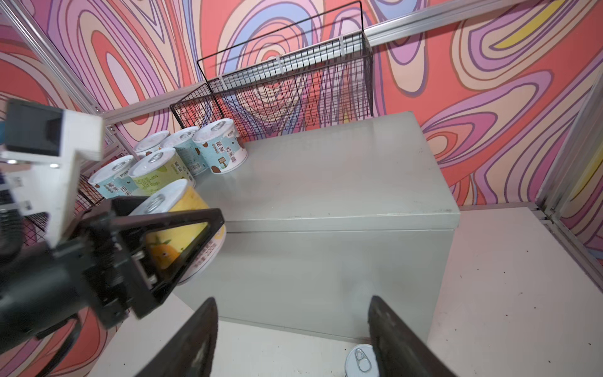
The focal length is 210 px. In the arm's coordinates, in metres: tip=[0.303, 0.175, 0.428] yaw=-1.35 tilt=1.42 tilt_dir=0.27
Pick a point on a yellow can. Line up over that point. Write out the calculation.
Yellow can: at (176, 198)
Where the gripper would land: (318, 364)
Error right in the picture ≈ -0.098 m
Error up in the picture ≈ 0.100 m
Picture right, in the arm's axes = (cos(yaw), sin(yaw)) = (cos(-1.35), sin(-1.35)) = (0.219, -0.976)
Picture up, in the arm's axes = (-sin(yaw), cos(yaw)) = (0.976, 0.219)
Move = error right * picture right + error up * picture up = -0.098 * (0.219, -0.976) + 0.100 * (0.976, 0.219) = (0.076, 0.118) m
New position = tip + move = (0.303, 0.175) + (0.076, 0.118) = (0.379, 0.293) m
Length of the move = sqrt(0.076^2 + 0.118^2) = 0.140 m
Already lined up (within 0.02 m)? 0.140 >= 0.02, so no
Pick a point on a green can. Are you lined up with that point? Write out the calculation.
Green can: at (162, 168)
Where the gripper would land: (318, 364)
Error right in the picture ≈ -0.195 m
Error up in the picture ≈ 0.226 m
Picture right, in the arm's axes = (cos(yaw), sin(yaw)) = (cos(-1.35), sin(-1.35)) = (0.219, -0.976)
Picture up, in the arm's axes = (-sin(yaw), cos(yaw)) = (0.976, 0.219)
Move = error right * picture right + error up * picture up = -0.195 * (0.219, -0.976) + 0.226 * (0.976, 0.219) = (0.178, 0.240) m
New position = tip + move = (0.303, 0.175) + (0.178, 0.240) = (0.481, 0.415) m
Length of the move = sqrt(0.178^2 + 0.240^2) = 0.299 m
Lined up (within 0.02 m)? 0.299 >= 0.02, so no
